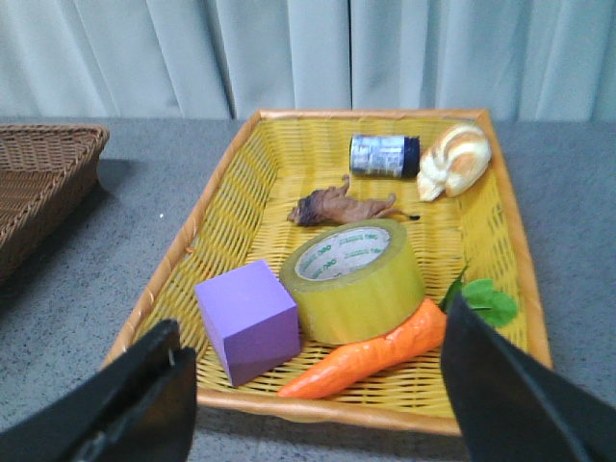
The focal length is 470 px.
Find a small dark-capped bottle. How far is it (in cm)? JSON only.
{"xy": [382, 157], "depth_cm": 55.5}
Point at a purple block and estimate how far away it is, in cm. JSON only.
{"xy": [248, 320], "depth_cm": 32.2}
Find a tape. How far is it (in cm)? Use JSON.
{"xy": [353, 279], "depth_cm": 33.5}
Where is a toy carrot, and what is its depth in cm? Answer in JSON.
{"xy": [371, 353], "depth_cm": 33.9}
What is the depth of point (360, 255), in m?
0.404
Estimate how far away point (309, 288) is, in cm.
34.4
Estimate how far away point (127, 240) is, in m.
0.533
